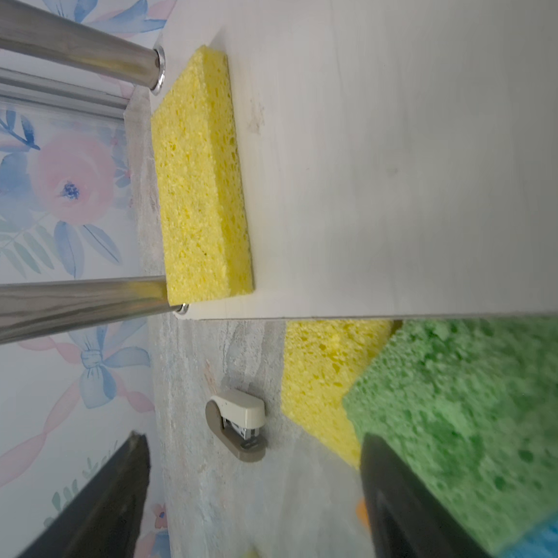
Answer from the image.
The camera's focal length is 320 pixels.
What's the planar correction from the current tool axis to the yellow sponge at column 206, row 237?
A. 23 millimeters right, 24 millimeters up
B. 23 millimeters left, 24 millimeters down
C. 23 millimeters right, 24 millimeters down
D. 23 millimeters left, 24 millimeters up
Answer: D.
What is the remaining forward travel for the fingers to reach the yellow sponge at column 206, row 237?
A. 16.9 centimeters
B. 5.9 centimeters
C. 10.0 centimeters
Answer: C.
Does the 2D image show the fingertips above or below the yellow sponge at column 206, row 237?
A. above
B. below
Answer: B.
